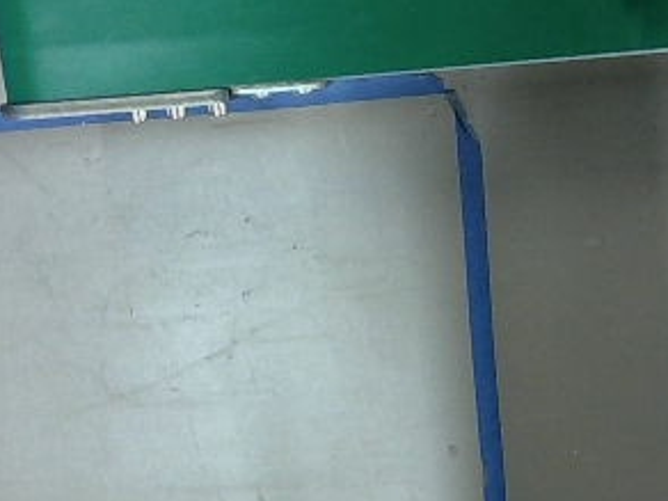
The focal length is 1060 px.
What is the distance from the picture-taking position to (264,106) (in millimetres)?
442

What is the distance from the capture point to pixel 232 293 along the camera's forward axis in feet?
1.513

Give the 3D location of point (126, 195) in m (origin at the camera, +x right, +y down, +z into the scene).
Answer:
(-0.086, -0.023, 0.454)

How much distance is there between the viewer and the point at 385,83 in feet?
1.432

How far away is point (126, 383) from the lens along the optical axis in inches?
18.61

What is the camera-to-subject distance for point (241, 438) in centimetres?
47.5

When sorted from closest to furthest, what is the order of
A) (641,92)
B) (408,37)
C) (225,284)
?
(408,37) → (641,92) → (225,284)

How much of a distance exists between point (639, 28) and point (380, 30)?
0.088 meters

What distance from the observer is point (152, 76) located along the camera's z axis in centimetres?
37.0

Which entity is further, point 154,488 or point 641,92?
point 154,488

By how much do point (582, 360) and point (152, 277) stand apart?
189 millimetres

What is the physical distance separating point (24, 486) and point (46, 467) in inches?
0.54

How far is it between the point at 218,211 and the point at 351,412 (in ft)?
0.346

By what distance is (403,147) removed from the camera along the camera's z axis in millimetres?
442

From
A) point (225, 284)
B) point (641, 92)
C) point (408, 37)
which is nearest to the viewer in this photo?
point (408, 37)

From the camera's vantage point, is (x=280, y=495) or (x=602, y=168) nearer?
(x=602, y=168)

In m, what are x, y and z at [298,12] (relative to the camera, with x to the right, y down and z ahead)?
(-0.012, -0.081, 0.361)

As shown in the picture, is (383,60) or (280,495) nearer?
(383,60)

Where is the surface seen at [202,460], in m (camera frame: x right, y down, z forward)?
(-0.057, 0.093, 0.479)

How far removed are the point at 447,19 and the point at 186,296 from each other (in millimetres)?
175

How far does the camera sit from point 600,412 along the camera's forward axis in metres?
0.462

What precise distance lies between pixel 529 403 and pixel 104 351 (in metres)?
0.186

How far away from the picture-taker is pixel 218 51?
36.6 cm
